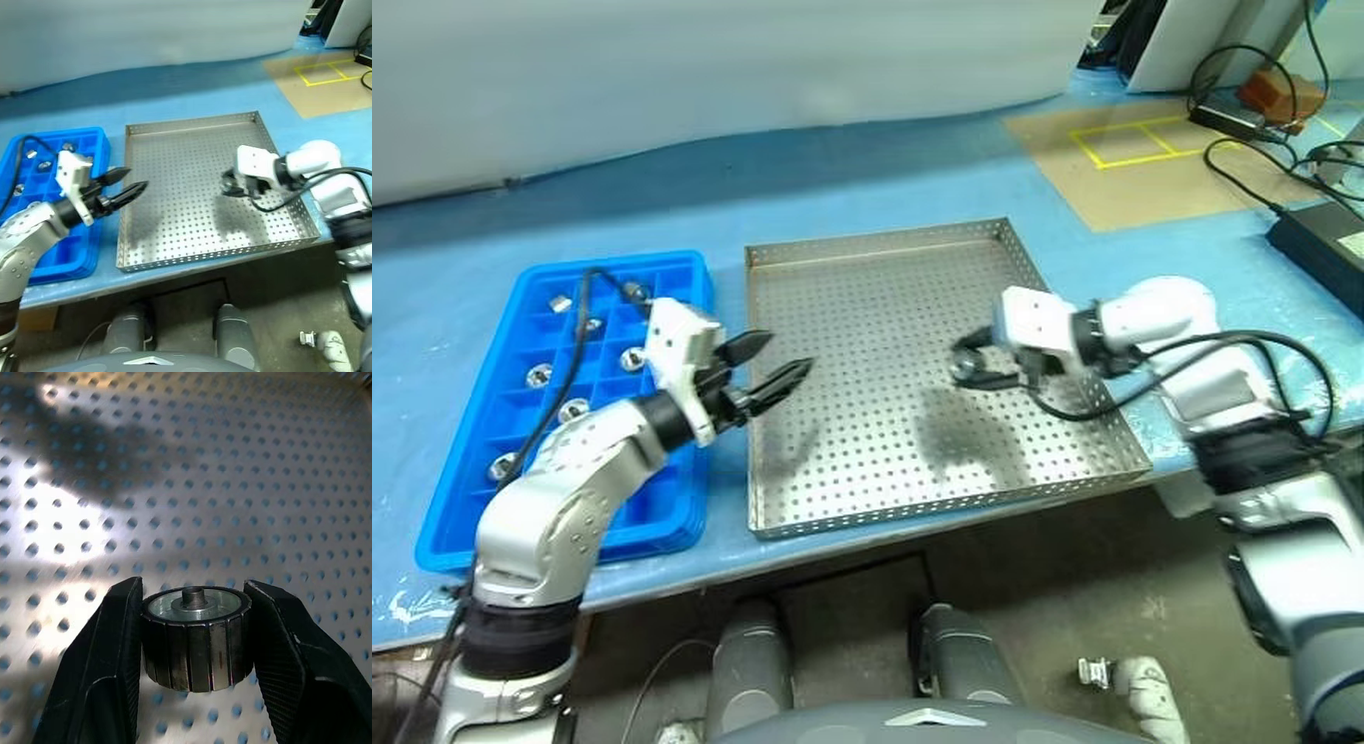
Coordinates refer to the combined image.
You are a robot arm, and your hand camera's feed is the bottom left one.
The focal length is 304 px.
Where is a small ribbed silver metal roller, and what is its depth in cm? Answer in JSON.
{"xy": [194, 638], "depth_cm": 7.5}
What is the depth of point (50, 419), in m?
0.21
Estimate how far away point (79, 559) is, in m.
0.18
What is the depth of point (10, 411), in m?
0.20
